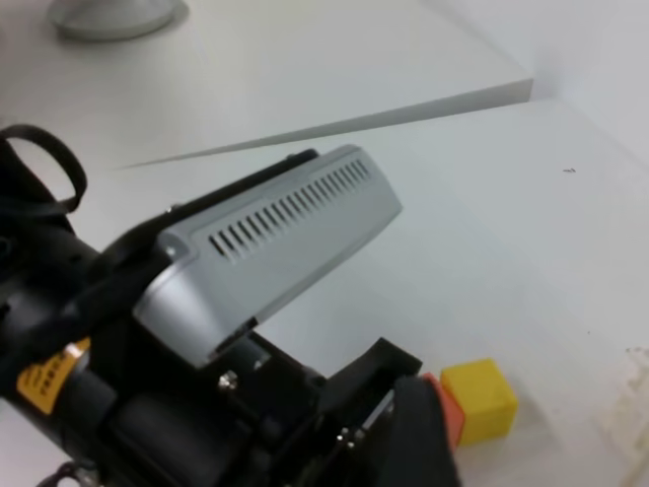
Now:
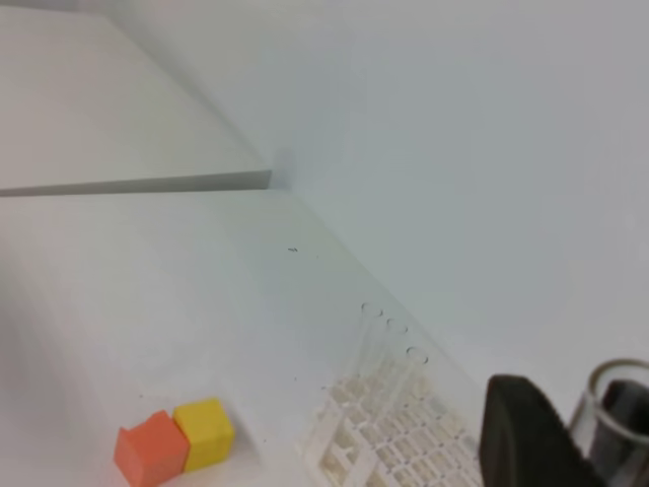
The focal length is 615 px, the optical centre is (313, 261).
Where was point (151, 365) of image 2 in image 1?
[410, 318]
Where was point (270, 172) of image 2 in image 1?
[531, 81]
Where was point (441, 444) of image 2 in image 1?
out of view
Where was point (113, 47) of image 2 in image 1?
out of view
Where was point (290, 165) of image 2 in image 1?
[557, 68]
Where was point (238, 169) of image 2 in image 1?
[492, 84]
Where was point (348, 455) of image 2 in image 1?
out of view
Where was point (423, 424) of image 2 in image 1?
out of view
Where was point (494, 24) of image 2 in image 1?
out of view
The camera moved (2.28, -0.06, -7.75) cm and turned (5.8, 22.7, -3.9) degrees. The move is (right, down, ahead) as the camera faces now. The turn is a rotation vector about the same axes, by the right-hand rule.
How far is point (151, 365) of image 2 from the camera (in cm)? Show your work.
Match in image 1: (410, 318)
Lens distortion: small
With the camera's turn undone = (410, 318) rotated by (-5.8, -22.7, 3.9) degrees = (156, 382)
Shift in y = 382 - 365 = 17 px
Pixels from centre = 382 - 261 = 121 px
Depth = (focal length * move down - pixels from centre * move ahead) / shift = (615 * (-0.06) - 121 * (-7.75)) / 17 = (-36.9 - (-937.75)) / 17 = 900.85 / 17 = 53.0 cm
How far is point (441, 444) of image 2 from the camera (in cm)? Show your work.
Match in image 1: out of view, so can't triangulate
Depth by eye: about 48.1 cm
